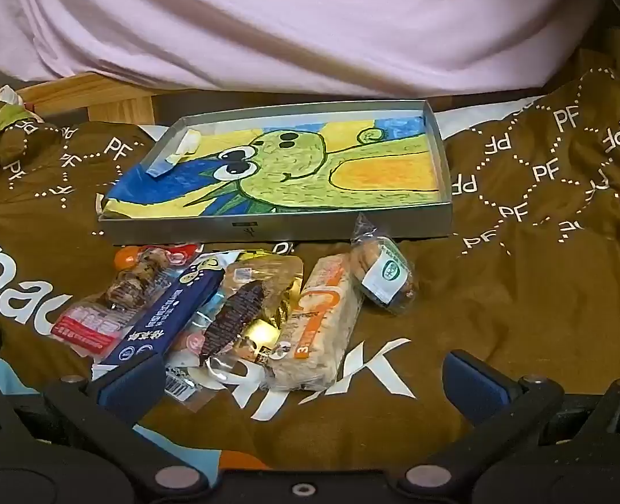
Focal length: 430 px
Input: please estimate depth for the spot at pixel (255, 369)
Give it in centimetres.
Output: 26
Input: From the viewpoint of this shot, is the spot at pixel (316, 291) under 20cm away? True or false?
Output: false
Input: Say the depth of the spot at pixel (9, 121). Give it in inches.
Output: 18
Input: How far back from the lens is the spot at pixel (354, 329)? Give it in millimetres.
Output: 283
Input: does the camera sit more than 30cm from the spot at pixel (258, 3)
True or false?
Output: true
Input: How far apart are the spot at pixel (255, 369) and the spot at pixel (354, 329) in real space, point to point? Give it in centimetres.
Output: 7
